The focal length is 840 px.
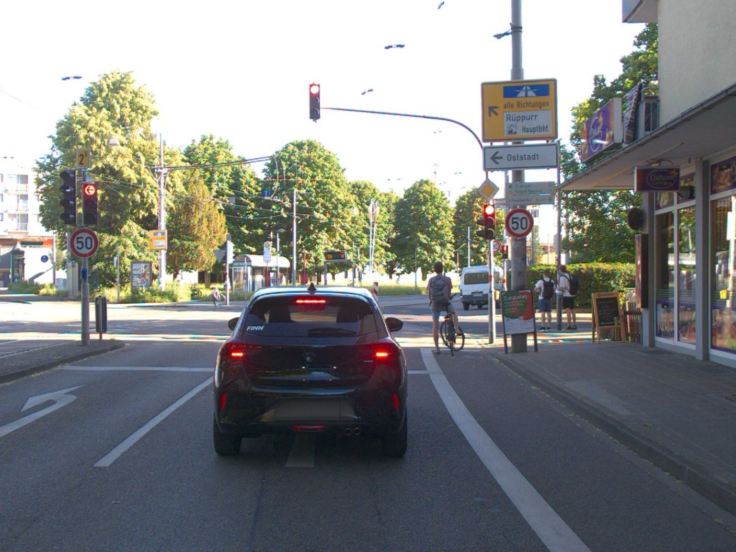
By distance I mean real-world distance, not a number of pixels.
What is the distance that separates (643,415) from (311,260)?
67868 mm

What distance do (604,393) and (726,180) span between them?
15.8 ft

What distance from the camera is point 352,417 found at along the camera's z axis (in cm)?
682

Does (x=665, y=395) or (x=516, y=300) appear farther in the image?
(x=516, y=300)

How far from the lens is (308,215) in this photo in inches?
2963

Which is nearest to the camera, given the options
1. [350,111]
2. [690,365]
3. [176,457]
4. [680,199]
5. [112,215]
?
[176,457]

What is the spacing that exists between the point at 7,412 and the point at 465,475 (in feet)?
18.1

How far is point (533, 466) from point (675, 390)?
405cm

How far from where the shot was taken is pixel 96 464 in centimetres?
687

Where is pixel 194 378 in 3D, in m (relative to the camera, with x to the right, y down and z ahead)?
(-2.66, 1.50, 12.86)

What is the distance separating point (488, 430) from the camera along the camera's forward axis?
28.6ft

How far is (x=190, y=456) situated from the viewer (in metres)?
7.20

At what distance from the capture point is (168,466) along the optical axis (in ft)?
22.7

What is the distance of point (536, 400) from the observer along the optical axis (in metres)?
10.8

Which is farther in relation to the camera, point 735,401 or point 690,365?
point 690,365

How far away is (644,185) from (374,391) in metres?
8.69

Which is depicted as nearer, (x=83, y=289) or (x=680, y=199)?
(x=680, y=199)

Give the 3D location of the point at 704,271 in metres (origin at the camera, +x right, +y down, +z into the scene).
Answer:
(5.50, -0.07, 13.97)

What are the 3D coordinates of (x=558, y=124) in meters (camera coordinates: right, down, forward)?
(3.93, -2.98, 17.55)

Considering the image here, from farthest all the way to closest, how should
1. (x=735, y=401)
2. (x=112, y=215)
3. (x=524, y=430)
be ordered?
(x=112, y=215)
(x=735, y=401)
(x=524, y=430)

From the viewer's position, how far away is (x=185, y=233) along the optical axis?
63.3 metres

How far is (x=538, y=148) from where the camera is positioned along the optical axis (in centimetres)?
1758

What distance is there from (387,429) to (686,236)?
1028cm
